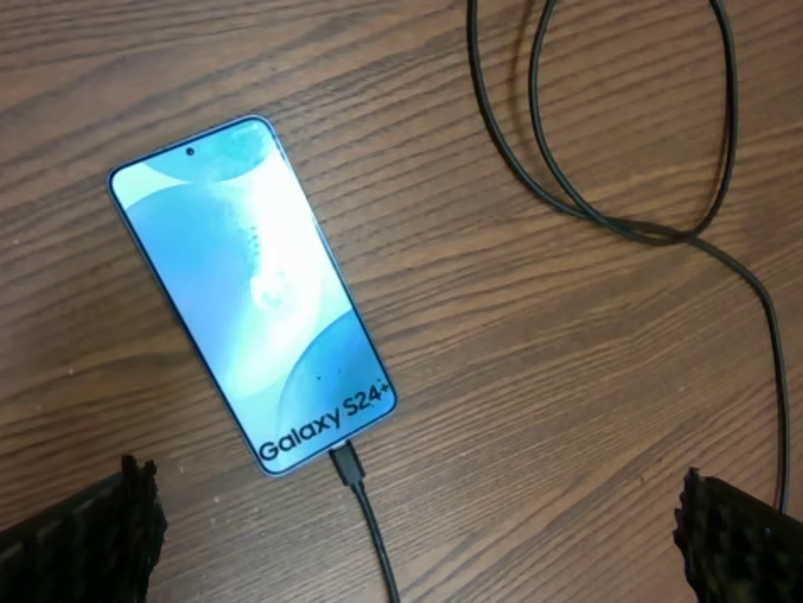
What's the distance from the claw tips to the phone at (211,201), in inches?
About 7.6 inches.
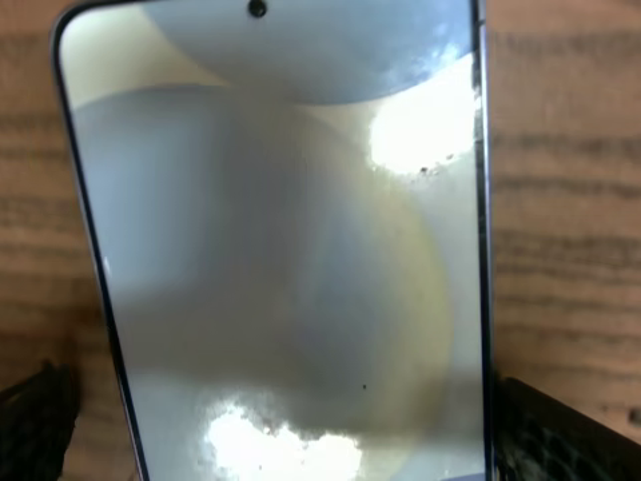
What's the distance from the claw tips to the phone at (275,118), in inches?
About 2.3 inches.
